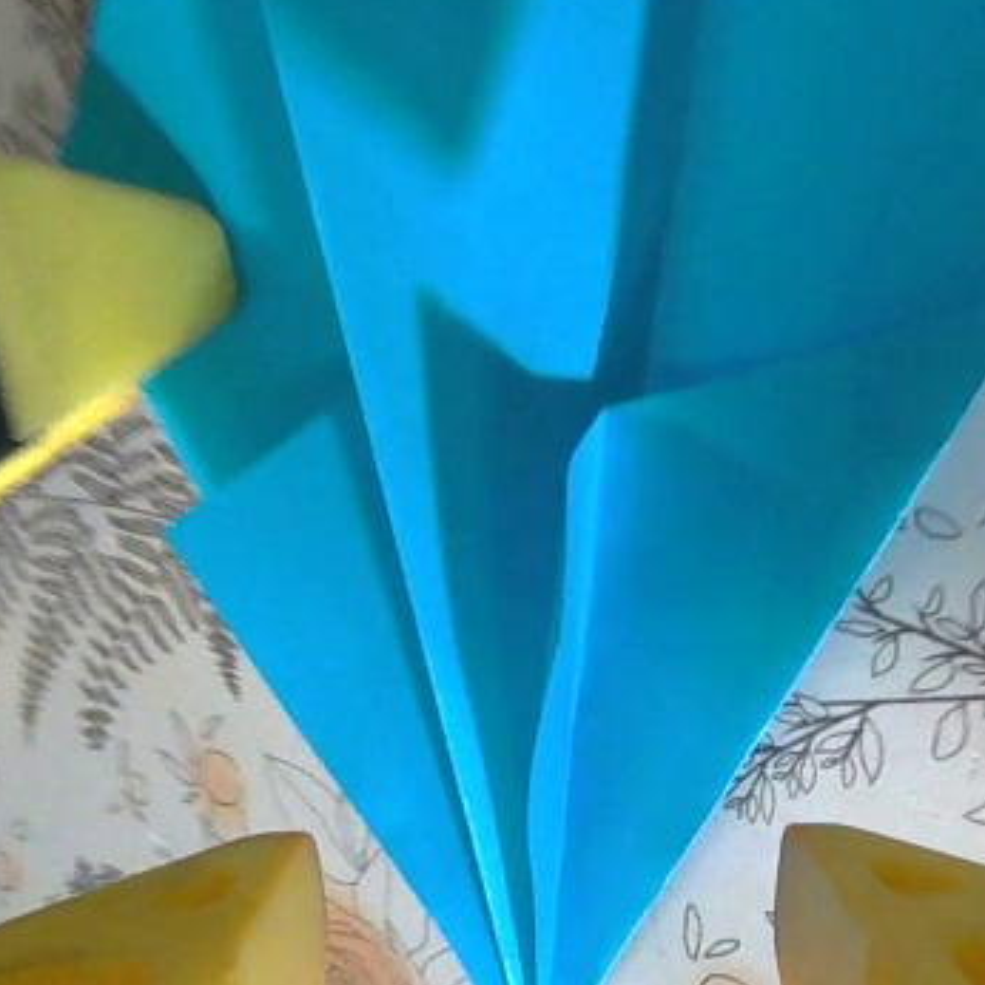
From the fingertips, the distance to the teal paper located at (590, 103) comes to 8.4 centimeters.
